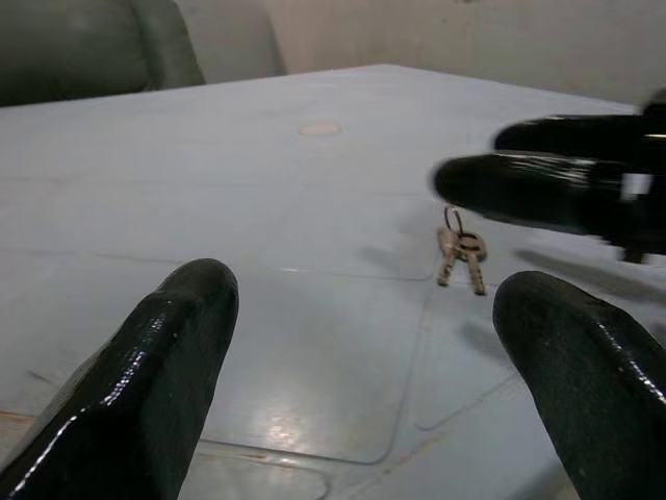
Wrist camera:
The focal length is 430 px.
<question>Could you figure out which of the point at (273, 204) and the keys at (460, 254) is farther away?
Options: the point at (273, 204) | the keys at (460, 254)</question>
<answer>the point at (273, 204)</answer>
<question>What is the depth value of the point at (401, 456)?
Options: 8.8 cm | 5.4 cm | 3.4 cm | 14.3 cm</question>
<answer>14.3 cm</answer>
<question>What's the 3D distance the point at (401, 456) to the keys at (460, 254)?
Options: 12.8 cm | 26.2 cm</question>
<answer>12.8 cm</answer>
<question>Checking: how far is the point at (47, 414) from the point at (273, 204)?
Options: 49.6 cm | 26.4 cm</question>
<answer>26.4 cm</answer>
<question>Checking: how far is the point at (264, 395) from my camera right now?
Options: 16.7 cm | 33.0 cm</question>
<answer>16.7 cm</answer>
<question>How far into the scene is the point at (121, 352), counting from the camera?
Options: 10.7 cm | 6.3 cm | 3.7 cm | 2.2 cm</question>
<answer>6.3 cm</answer>
